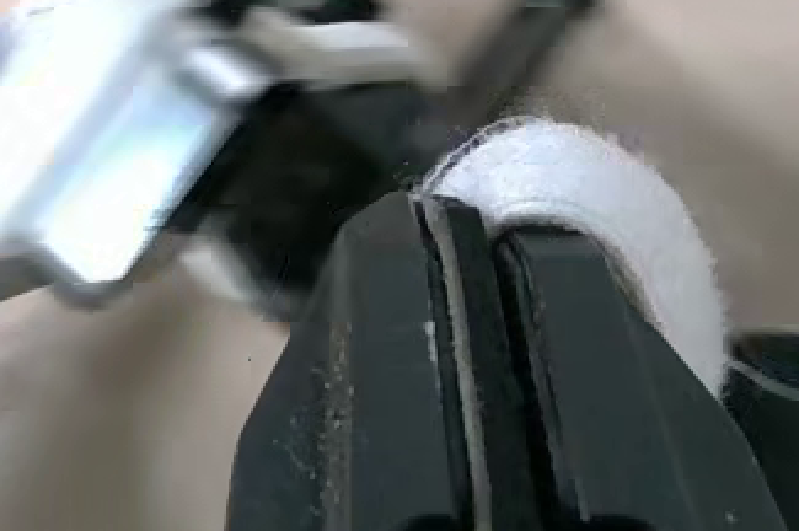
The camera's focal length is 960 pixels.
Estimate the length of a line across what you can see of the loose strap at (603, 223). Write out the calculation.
Physical size ≈ 3.3 cm
Edges: (480, 135), (726, 311)
Size in pixels = √((726 − 480)² + (311 − 135)²) = 302 px
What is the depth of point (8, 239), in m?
0.168
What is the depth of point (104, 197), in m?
0.157
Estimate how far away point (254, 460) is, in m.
0.064
